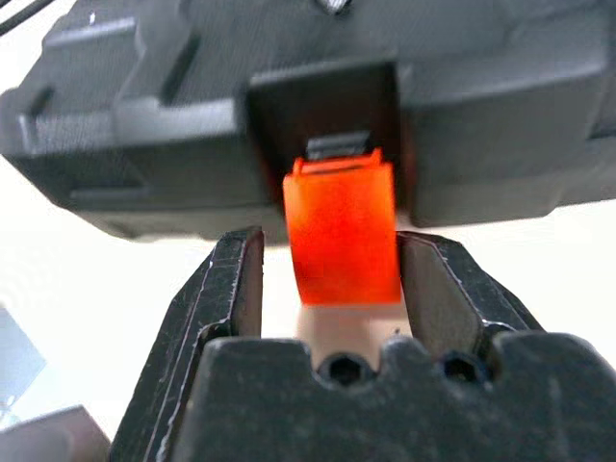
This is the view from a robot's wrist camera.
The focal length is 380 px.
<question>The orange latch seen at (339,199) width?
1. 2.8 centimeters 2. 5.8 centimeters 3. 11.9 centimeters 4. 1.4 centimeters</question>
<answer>1.</answer>
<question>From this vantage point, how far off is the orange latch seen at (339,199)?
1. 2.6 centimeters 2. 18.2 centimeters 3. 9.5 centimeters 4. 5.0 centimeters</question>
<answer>3.</answer>
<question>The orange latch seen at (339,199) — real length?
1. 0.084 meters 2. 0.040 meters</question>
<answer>2.</answer>
